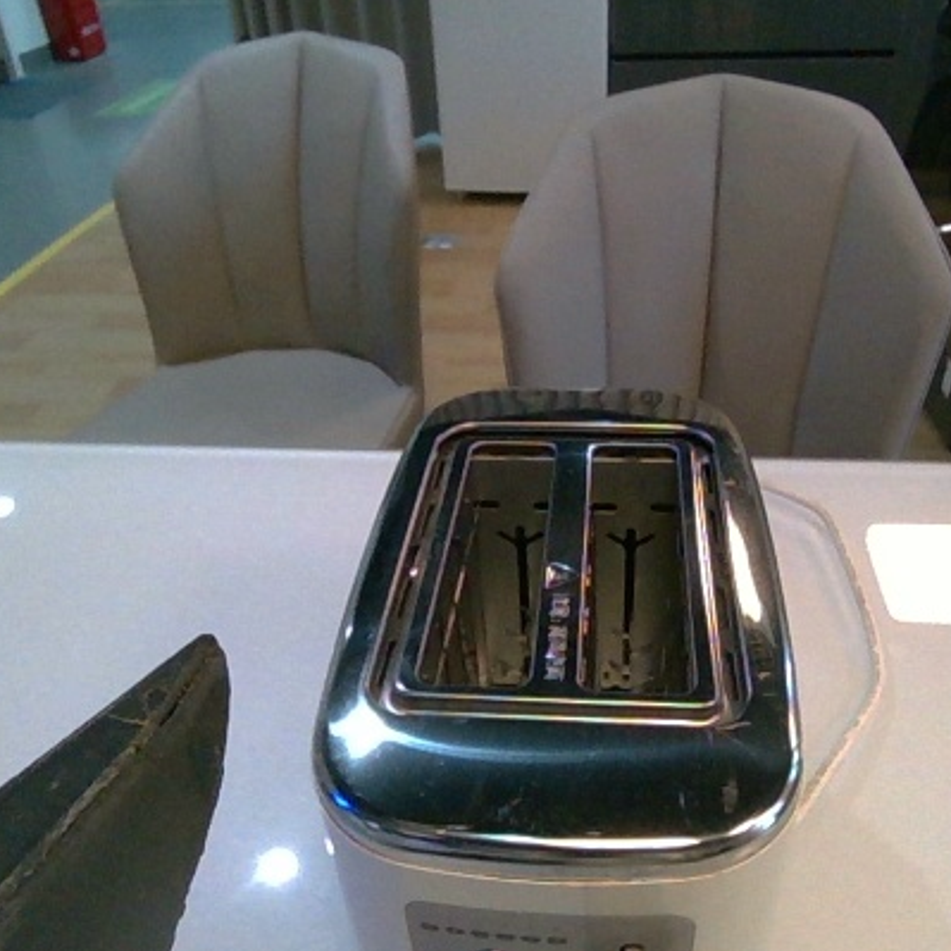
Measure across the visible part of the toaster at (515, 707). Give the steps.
Real size ≈ 15.0 cm
Edges: (320, 707), (797, 707)
Size in pixels = 797 - 320 = 477 px
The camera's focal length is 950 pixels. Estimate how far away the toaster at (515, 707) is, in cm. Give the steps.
Depth = focal length × real size / size in pixels = 950 × 15.0 / 477 = 29.9 cm
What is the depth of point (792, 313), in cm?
110.3
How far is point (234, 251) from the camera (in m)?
1.471
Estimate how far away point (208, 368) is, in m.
1.506
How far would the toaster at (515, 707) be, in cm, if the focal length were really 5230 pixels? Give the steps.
Depth = focal length × real size / size in pixels = 5230 × 15.0 / 477 = 164.5 cm
